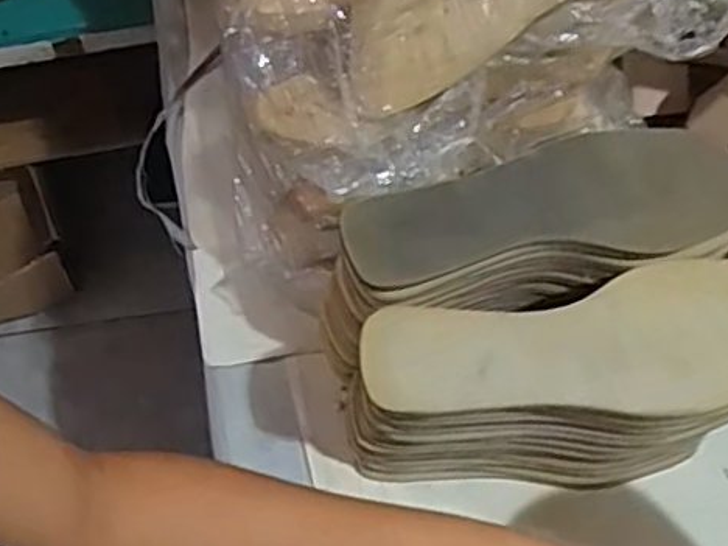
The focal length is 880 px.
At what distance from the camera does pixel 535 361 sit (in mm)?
485

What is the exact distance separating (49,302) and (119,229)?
174mm

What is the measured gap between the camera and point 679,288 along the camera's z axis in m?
0.521

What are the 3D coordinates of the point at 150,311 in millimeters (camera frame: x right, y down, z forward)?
(-373, 68, 1506)

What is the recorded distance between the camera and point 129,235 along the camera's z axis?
148.9 cm

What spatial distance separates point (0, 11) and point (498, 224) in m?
0.747

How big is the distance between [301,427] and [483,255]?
0.653 ft

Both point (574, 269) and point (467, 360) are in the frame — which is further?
point (574, 269)

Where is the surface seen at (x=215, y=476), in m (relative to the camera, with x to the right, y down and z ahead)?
(-0.070, 0.095, 0.409)

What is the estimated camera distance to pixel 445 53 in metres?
0.528

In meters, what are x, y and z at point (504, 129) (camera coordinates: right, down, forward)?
(0.091, -0.094, 0.590)

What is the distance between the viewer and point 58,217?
1.470 meters

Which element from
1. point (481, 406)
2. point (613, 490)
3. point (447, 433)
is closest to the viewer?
point (481, 406)

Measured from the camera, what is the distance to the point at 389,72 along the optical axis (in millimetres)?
532

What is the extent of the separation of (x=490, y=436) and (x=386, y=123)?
7.82 inches

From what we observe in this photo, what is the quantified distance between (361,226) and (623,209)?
0.153 meters

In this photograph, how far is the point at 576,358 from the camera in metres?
0.488

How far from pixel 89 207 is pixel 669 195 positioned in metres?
1.150

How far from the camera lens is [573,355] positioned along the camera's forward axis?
19.24 inches

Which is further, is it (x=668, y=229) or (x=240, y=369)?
(x=240, y=369)

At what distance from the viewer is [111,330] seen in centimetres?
149.7

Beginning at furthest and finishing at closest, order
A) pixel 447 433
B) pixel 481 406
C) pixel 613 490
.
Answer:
pixel 613 490 → pixel 447 433 → pixel 481 406
